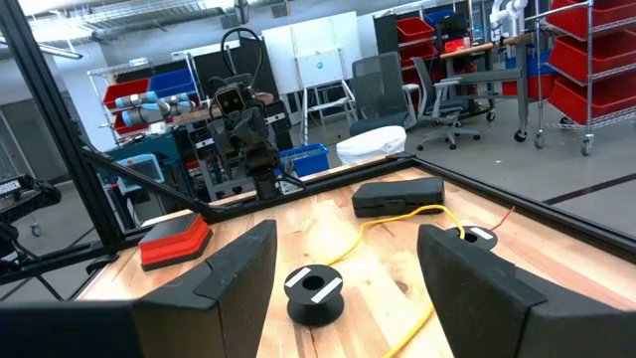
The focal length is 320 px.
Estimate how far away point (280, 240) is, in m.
0.582
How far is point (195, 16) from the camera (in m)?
4.673
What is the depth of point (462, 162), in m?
2.939
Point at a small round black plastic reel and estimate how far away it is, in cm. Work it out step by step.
Pixel: (314, 281)
Endpoints: (312, 264), (315, 325)
Span in the image = sqrt((315 - 312)^2 + (325 - 264)^2) = 61 px
Physical span: about 6.9 cm
Depth = focal length * physical span / span in the image = 320 * 6.9 / 61 = 36.2 cm
